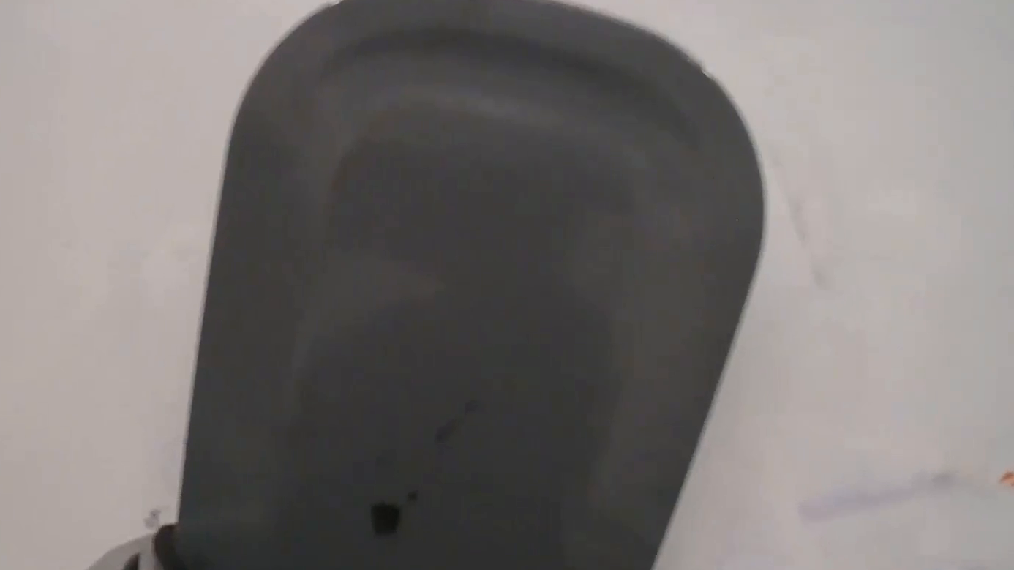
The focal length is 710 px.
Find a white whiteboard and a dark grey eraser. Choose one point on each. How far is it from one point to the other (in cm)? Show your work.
White whiteboard: pixel (917, 35), depth ≈ 7.9 cm
Dark grey eraser: pixel (472, 400), depth ≈ 8.6 cm
Offset in the image plane ≈ 7.0 cm
Depth offset = 8.6 - 7.9 = 0.7 cm
Straight-line distance = √(offset in the image plane² + depth offset²) = √(7.0² + 0.7²) = 7.0 cm
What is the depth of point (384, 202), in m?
0.080
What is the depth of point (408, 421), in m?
0.087
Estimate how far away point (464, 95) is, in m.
0.075
